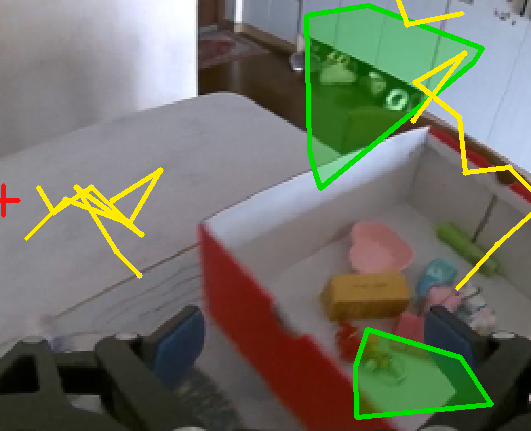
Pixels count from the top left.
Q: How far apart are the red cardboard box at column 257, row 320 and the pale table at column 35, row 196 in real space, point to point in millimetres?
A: 354 millimeters
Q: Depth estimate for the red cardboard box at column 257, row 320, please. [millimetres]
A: 272 millimeters
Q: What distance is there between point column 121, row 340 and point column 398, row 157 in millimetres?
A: 373 millimeters
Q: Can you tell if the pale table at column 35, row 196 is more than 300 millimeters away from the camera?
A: yep
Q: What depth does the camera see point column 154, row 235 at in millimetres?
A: 448 millimeters
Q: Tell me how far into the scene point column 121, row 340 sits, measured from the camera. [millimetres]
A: 98 millimeters
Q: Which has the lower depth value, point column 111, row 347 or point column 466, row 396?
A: point column 466, row 396
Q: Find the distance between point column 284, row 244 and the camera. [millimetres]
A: 382 millimeters
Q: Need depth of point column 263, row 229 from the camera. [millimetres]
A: 350 millimeters
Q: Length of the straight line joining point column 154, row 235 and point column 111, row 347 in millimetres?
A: 365 millimeters
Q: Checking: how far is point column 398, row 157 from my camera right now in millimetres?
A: 416 millimeters
